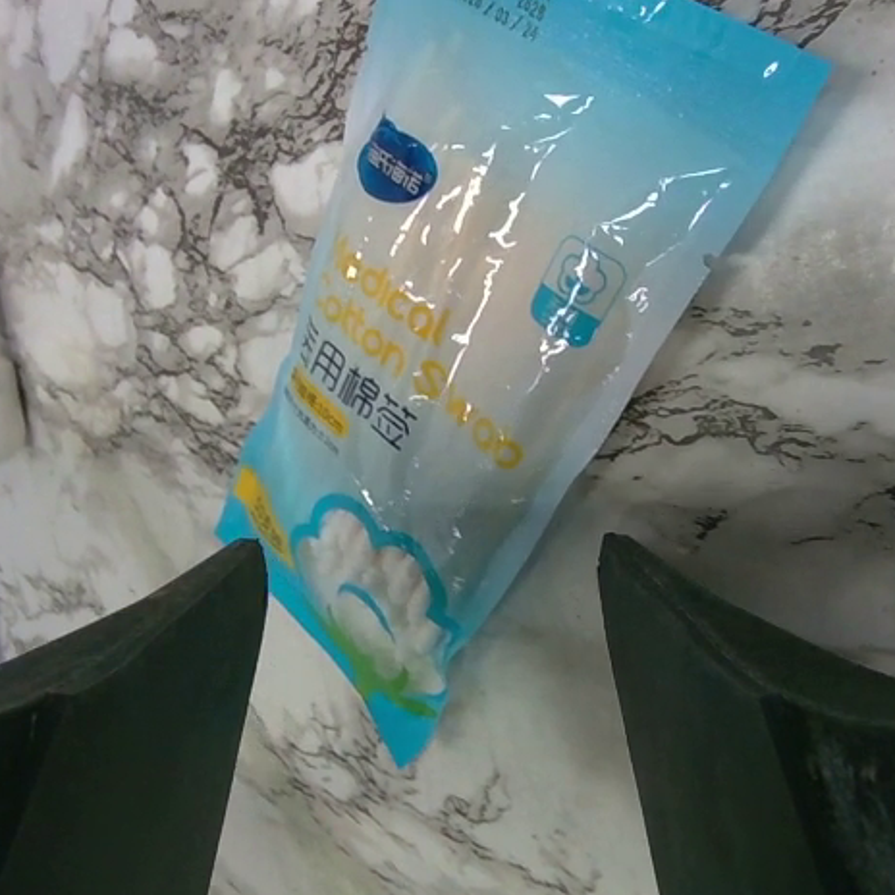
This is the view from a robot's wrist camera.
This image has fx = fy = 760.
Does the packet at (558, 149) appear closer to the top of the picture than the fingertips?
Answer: yes
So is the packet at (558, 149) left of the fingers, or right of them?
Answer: right
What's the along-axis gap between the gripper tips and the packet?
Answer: 47 millimetres
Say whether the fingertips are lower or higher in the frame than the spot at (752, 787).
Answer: higher
